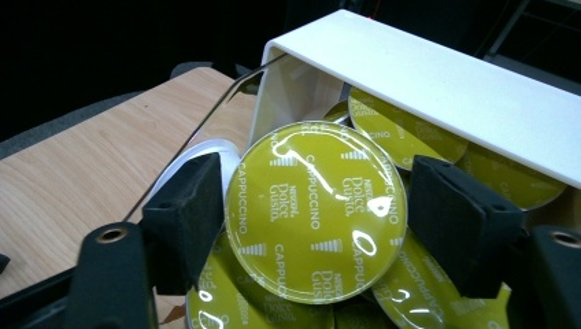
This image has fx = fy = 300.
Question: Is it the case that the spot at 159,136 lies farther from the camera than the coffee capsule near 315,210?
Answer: Yes

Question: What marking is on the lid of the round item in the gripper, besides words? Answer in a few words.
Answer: Small white stacks of bars

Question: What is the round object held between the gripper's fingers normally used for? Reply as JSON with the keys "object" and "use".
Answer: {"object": "coffee capsule", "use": "making a coffee drink in a capsule machine"}

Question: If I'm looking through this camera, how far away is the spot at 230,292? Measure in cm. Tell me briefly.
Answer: The spot at 230,292 sits 8.2 centimeters from the camera.

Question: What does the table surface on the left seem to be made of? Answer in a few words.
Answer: Light-coloured wood or wood laminate

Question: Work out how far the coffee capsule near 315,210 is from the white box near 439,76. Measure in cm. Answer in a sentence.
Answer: The real-world distance between the coffee capsule near 315,210 and the white box near 439,76 is approximately 8.6 centimeters.

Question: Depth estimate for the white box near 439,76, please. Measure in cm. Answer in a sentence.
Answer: The distance between the lens and the white box near 439,76 is 12.1 centimeters.

